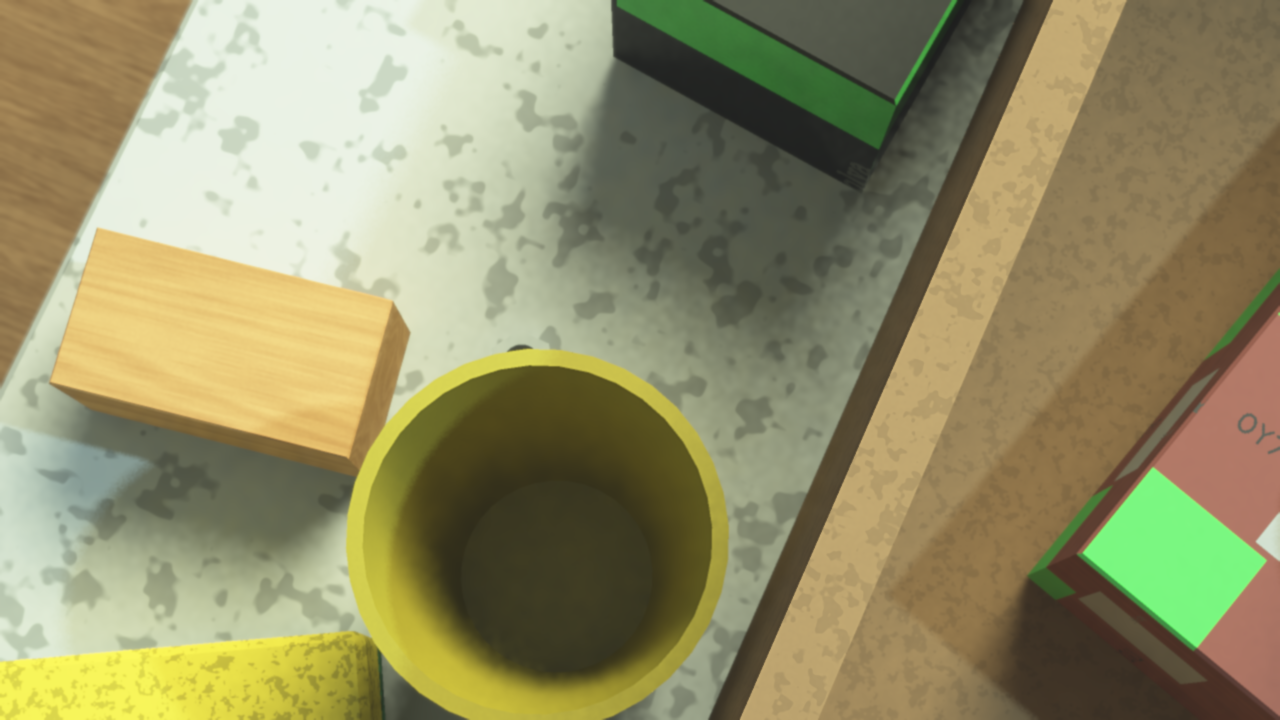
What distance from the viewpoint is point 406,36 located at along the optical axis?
1.592 feet

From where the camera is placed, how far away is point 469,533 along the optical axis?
0.46 metres

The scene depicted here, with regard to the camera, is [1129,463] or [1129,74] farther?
[1129,74]

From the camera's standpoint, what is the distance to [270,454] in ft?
1.53

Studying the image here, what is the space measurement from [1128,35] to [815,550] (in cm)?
23.1

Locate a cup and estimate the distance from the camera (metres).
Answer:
(537, 538), 0.460 metres

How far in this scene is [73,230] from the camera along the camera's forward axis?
139.0 centimetres

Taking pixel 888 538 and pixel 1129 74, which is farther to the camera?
pixel 1129 74

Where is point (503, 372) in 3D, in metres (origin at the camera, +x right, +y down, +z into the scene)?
(-0.025, 0.002, 0.381)

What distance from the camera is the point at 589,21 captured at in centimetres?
48.6

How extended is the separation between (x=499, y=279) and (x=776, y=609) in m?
0.16

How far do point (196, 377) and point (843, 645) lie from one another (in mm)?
191

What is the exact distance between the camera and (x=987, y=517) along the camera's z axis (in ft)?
1.51

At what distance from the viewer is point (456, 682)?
1.255ft

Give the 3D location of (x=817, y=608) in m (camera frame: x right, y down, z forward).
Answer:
(0.025, 0.035, 0.292)

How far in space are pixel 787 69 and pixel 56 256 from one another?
1046mm

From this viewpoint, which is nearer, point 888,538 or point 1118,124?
point 888,538

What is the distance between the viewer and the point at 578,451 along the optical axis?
0.43 m
